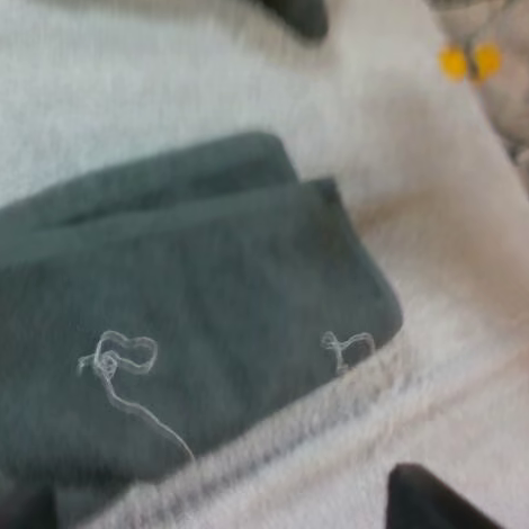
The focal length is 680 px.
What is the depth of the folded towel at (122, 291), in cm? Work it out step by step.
True size ≈ 14.4 cm
Opposite edges: (76, 179), (190, 456)
Size in the image = sqrt((190 - 76)^2 + (456 - 179)^2) = 300 px
Depth = focal length * true size / size in the image = 680 * 14.4 / 300 = 32.6 cm
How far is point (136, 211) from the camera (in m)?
0.36
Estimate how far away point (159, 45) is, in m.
0.43
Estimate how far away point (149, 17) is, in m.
0.44
